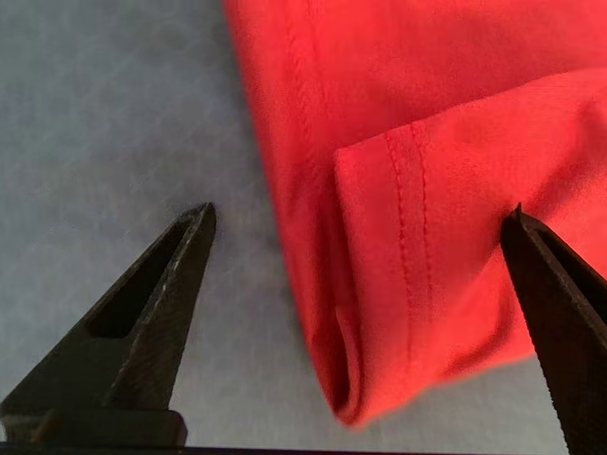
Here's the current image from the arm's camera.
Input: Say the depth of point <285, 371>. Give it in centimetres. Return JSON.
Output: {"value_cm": 15.0}
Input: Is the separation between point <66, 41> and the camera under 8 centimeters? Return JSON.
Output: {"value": false}
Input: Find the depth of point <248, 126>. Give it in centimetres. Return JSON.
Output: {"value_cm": 11.9}
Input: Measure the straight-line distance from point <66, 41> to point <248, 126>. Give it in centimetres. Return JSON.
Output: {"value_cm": 4.9}
